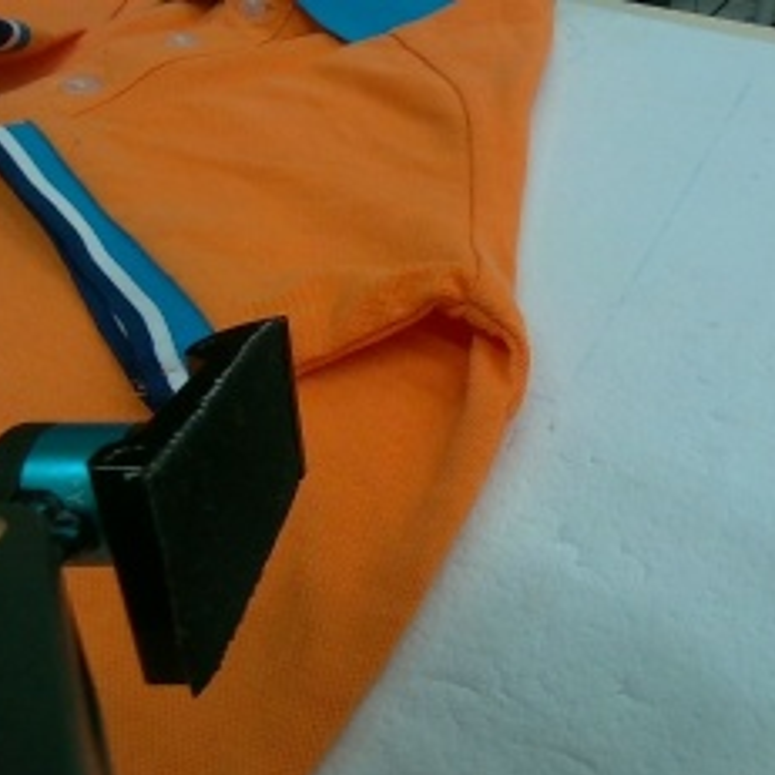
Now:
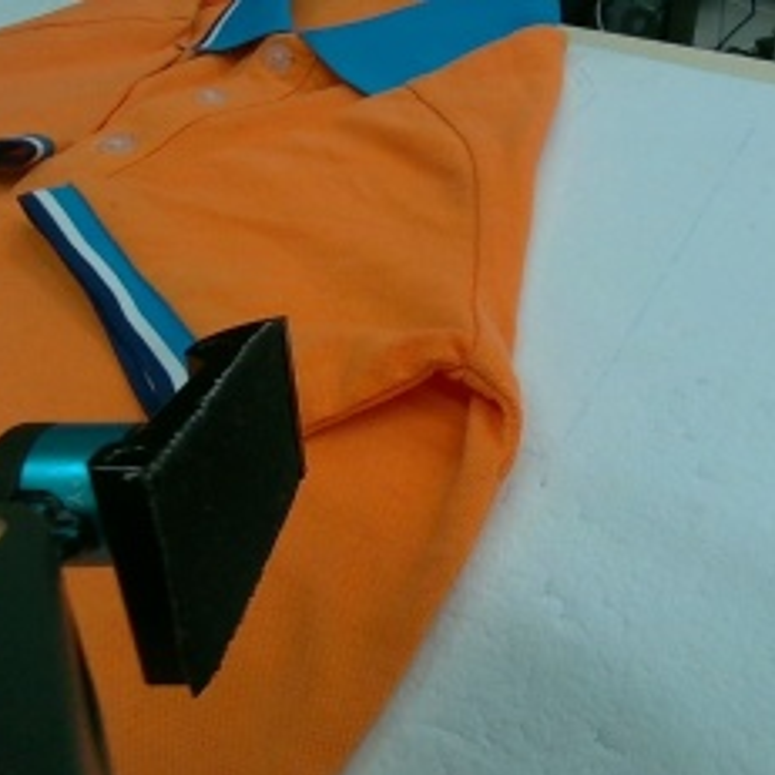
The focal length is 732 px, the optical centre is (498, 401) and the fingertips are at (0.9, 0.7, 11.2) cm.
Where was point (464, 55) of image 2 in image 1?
[449, 5]
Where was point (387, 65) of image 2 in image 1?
[369, 13]
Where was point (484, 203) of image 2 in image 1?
[478, 147]
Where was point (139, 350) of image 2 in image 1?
[107, 292]
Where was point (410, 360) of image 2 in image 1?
[407, 297]
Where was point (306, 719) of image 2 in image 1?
[304, 675]
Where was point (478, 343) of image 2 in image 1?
[479, 279]
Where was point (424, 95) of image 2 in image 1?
[409, 43]
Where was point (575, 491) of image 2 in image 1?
[586, 435]
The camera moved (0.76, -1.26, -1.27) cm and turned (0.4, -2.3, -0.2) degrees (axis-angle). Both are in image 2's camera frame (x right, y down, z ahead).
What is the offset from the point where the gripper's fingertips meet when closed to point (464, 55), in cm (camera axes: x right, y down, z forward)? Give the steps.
In image 1: (449, 5)
Lens distortion: small
Corrected for the turn = (449, 5) rotated by (-0.4, 2.3, 0.2) degrees = (480, 12)
Disparity in y = 12 - 55 = -43 px
Pixels from centre = 12 - 401 = -389 px
Depth = (focal length * move down - pixels from centre * move ahead) / disparity = (732 * (-1.26) - (-389) * (-1.27)) / (-43) = (-922.32 - 494.03) / (-43) = -1416.35 / (-43) = 32.9 cm
Right of the camera = (x - centre x) * depth / focal length = (464 - 498) * 32.9 / 732 = -1.5 cm
Down from the camera = (y - centre y) * depth / focal length = (55 - 401) * 32.9 / 732 = -15.6 cm
Offset = (right, down, depth) - fingertips = (-1.5, -15.6, 32.9) - (0.9, 0.7, 11.2) = (-2.4, -16.3, 21.7) cm
If I closed now, would that point be between the fingertips? no
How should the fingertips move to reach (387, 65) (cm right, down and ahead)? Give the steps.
In image 1: (369, 13)
Lens distortion: small
Corrected for the turn = (369, 13) rotated by (-0.4, 2.3, 0.2) degrees = (401, 21)
Disparity in y = 21 - 65 = -44 px
Pixels from centre = 21 - 401 = -380 px
Depth = (focal length * move down - pixels from centre * move ahead) / disparity = (732 * (-1.26) - (-380) * (-1.27)) / (-44) = (-922.32 - 482.6) / (-44) = -1404.92 / (-44) = 31.9 cm
Right of the camera = (x - centre x) * depth / focal length = (387 - 498) * 31.9 / 732 = -4.8 cm
Down from the camera = (y - centre y) * depth / focal length = (65 - 401) * 31.9 / 732 = -14.6 cm
Offset = (right, down, depth) - fingertips = (-4.8, -14.6, 31.9) - (0.9, 0.7, 11.2) = (-5.7, -15.3, 20.7) cm
If I closed now, would that point be between the fingertips? no
